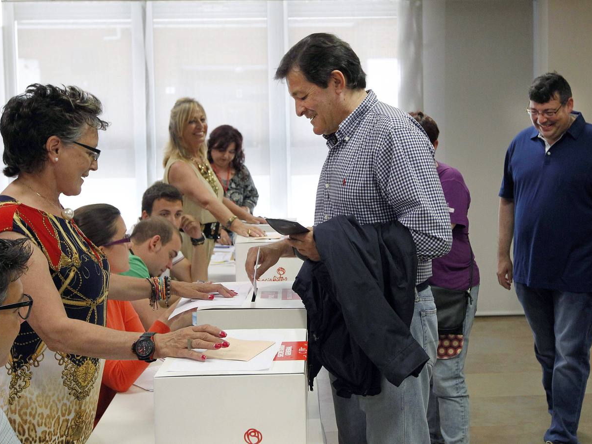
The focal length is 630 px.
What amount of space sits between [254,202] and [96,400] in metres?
3.22

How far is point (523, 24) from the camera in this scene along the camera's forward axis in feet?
16.6

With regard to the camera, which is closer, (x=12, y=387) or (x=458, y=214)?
(x=12, y=387)

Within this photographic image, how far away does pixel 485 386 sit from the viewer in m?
3.66

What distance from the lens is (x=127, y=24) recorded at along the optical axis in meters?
5.37

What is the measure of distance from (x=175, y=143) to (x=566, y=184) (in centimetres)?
214

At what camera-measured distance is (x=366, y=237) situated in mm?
1403

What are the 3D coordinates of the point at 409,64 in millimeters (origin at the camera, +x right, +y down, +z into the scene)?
(969, -1349, 5342)

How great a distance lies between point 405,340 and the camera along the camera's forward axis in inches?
53.3

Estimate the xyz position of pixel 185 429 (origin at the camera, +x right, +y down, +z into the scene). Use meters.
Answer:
(-0.20, 0.37, 1.13)

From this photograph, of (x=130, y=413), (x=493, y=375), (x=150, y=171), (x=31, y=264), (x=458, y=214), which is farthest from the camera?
(x=150, y=171)

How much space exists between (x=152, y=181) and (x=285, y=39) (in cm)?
169

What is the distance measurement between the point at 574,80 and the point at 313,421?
13.7 ft

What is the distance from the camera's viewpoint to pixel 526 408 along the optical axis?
3276mm

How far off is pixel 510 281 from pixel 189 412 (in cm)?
239

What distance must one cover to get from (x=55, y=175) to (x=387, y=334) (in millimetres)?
851

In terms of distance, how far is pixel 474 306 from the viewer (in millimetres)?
2653

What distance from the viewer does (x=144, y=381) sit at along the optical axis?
187 centimetres

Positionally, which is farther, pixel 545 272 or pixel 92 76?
pixel 92 76

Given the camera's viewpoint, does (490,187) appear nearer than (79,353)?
No

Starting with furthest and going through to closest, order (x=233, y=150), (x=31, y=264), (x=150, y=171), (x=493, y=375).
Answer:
(x=150, y=171) > (x=233, y=150) > (x=493, y=375) > (x=31, y=264)

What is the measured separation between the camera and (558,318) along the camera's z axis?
273 centimetres

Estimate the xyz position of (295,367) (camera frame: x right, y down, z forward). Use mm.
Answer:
(0, 269, 1154)
